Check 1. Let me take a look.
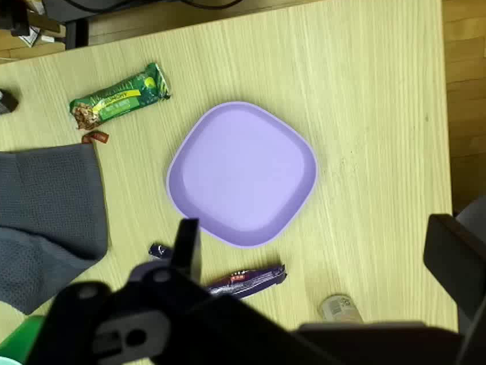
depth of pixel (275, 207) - 0.606 metres
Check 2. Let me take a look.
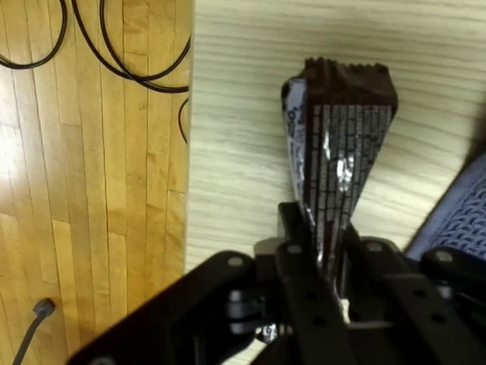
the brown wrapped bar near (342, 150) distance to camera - 0.126 metres
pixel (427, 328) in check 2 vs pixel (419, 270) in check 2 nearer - Pixel (427, 328) in check 2
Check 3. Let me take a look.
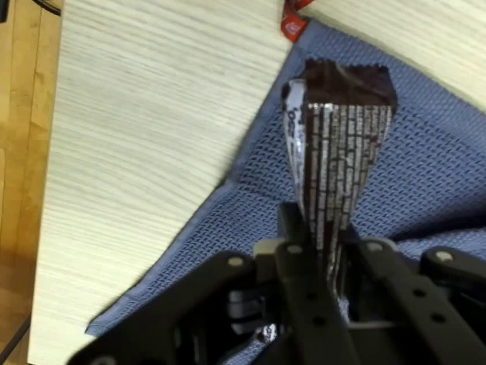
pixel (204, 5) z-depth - 0.214 metres
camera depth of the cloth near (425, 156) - 0.251 metres
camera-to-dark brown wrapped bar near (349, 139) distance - 0.126 metres
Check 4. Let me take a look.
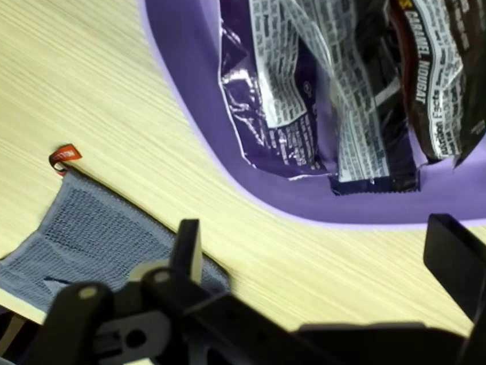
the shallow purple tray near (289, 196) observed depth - 0.241 metres
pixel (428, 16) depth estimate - 0.145 metres
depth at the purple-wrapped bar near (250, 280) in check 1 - 0.609 metres
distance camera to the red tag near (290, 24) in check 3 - 0.210 metres
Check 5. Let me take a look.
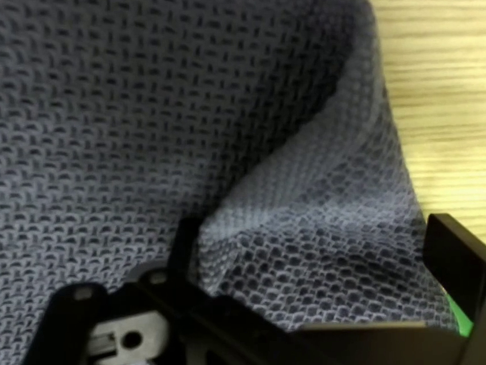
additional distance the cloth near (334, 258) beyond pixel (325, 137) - 0.030 metres
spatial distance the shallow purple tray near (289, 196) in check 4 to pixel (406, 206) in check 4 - 0.062 metres
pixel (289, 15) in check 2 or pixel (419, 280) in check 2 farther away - Pixel (289, 15) in check 2
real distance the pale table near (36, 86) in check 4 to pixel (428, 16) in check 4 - 0.233 metres
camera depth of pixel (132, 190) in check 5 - 0.143 metres
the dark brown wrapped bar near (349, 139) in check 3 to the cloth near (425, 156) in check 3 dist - 0.147 metres
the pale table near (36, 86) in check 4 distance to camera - 0.269 metres
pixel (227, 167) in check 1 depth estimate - 0.588 metres
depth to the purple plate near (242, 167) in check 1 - 0.589 metres
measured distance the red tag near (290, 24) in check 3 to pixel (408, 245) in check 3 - 0.163 metres
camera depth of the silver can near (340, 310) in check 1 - 0.611 metres
